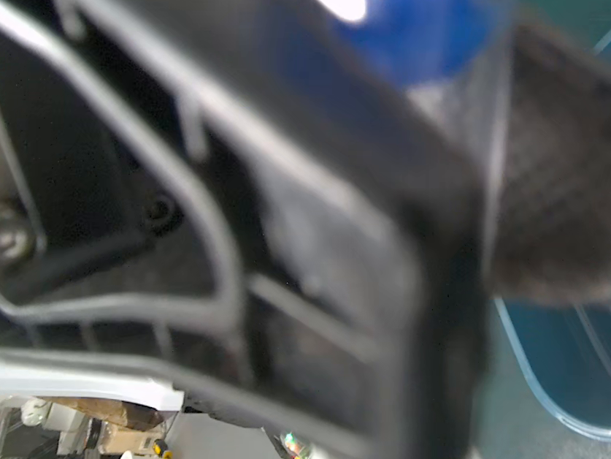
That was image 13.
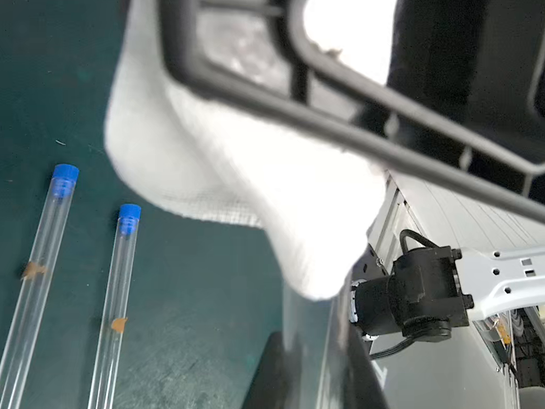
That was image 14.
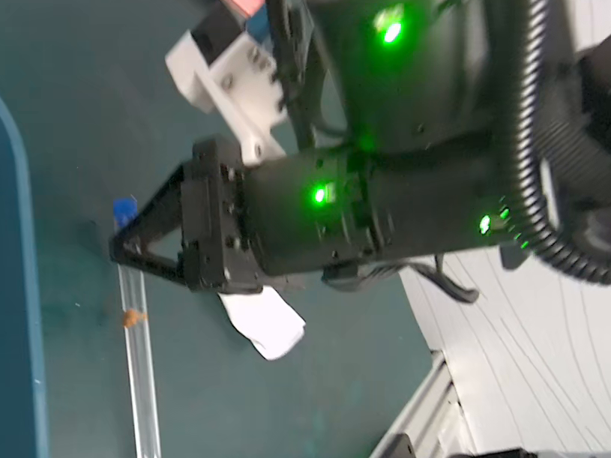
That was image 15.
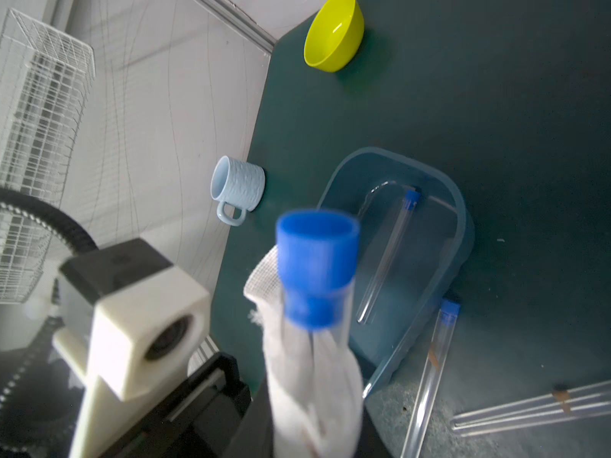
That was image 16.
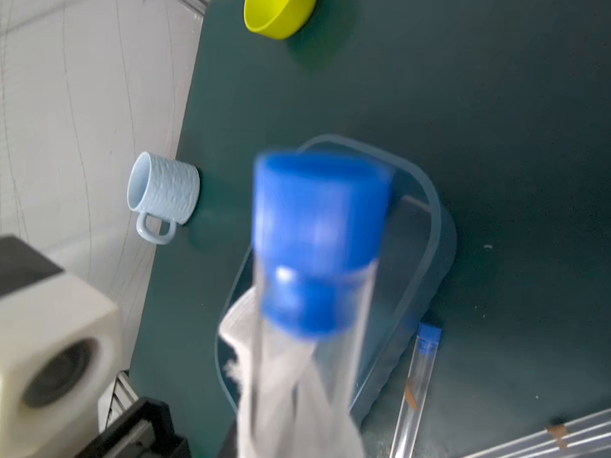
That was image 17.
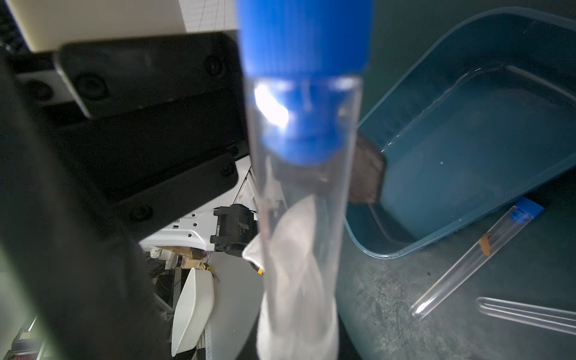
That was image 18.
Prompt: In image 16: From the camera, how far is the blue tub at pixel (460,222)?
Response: approximately 0.201 m

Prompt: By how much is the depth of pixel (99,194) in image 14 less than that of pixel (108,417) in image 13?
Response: 0.433 m

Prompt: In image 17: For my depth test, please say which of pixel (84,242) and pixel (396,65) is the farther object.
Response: pixel (84,242)

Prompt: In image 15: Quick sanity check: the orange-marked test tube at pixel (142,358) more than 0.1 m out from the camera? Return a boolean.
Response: true

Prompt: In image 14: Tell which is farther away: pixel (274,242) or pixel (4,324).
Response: pixel (4,324)

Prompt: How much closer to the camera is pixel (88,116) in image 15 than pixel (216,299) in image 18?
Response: 0.307 m

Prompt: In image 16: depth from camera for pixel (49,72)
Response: approximately 0.429 m

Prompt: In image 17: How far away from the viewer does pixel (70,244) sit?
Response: approximately 0.552 m

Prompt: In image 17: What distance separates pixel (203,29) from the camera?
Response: approximately 0.685 m

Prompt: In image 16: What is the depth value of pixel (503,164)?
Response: approximately 0.244 m

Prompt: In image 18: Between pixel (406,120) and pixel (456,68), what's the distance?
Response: approximately 0.074 m

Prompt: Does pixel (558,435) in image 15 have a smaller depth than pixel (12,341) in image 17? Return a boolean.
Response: false

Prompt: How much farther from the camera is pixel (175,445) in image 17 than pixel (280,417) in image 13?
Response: 0.068 m

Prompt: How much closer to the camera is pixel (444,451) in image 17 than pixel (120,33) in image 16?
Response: 0.261 m

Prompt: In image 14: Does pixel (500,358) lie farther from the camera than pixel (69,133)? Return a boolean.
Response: true

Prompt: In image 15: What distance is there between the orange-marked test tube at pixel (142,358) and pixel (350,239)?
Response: approximately 0.165 m

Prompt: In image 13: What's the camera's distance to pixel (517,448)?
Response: approximately 0.294 m

